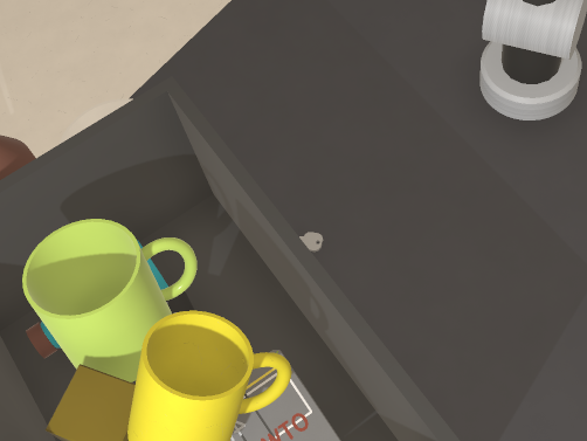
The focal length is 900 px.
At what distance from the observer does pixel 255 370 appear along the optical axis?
26.74 inches

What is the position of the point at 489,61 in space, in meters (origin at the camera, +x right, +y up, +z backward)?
(0.191, 0.155, -0.870)

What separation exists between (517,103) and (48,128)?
128.5 cm

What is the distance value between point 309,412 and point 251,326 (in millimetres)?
146

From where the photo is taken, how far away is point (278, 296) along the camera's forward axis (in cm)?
81.8

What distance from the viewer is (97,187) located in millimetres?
776

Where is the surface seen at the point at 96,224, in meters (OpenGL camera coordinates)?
(-0.153, -0.003, -0.701)

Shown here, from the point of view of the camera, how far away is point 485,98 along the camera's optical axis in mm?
885

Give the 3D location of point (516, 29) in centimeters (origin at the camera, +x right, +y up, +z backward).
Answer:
(19.5, 16.7, -78.1)

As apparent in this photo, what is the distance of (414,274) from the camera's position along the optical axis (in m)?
0.811

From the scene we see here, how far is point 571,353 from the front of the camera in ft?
2.474

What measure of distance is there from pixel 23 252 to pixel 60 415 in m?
0.178

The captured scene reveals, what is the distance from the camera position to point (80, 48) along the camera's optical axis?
199.9cm

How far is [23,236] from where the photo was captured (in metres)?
0.767

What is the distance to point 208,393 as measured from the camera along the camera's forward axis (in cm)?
65.9
